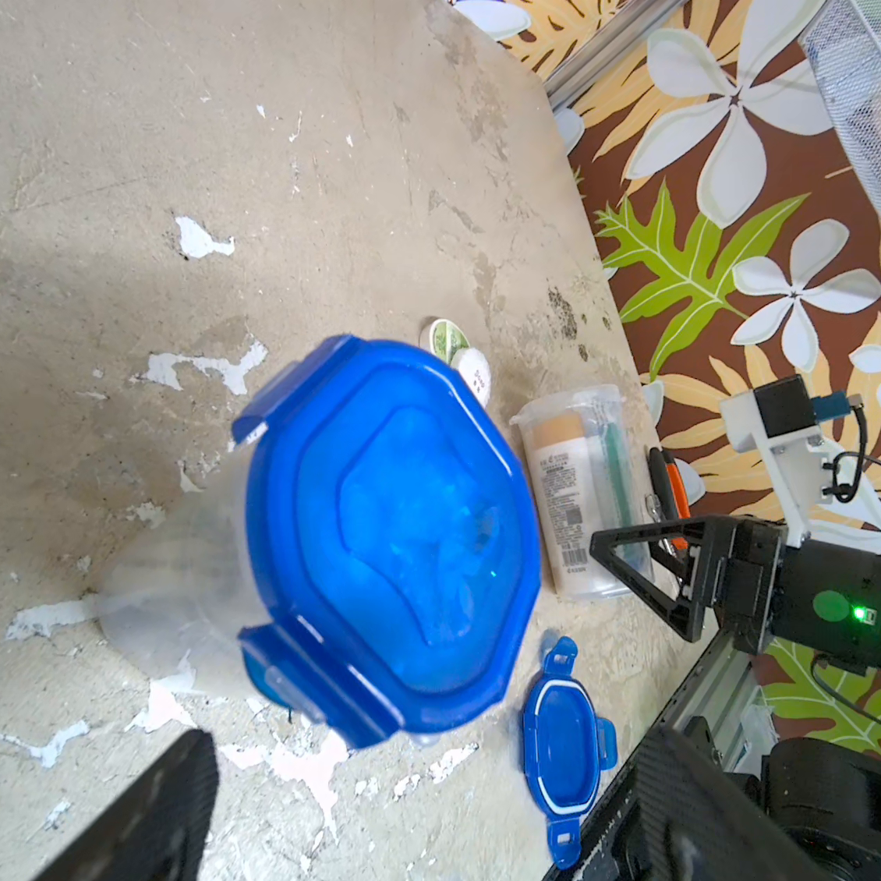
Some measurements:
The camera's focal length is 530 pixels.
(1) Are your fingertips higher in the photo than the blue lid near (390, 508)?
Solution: No
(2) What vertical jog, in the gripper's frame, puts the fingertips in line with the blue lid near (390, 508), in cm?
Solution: Up 2.8 centimeters
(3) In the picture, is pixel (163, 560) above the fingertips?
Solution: Yes
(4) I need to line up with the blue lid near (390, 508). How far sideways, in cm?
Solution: Left 1.0 centimeters
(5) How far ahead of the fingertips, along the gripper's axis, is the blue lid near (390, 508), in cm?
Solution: 3.5 centimeters
